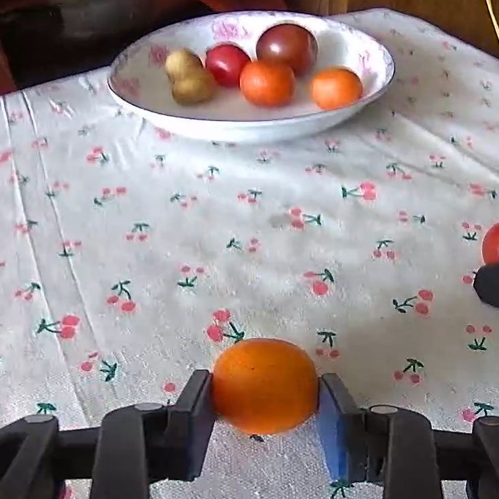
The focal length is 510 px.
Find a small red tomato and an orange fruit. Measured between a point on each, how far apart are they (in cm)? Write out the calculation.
Small red tomato: pixel (226, 61), depth ≈ 32.2 cm
Orange fruit: pixel (263, 378), depth ≈ 14.1 cm
Gap in the image plane ≈ 17.2 cm
Depth gap = 32.2 − 14.1 = 18.1 cm
Straight-line distance = √(gap in the image plane² + depth gap²) = √(17.2² + 18.1²) = 25.0 cm
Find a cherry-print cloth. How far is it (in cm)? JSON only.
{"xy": [23, 253], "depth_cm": 22.5}
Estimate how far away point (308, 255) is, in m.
0.23
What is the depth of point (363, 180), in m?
0.27
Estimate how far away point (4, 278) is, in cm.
21.4
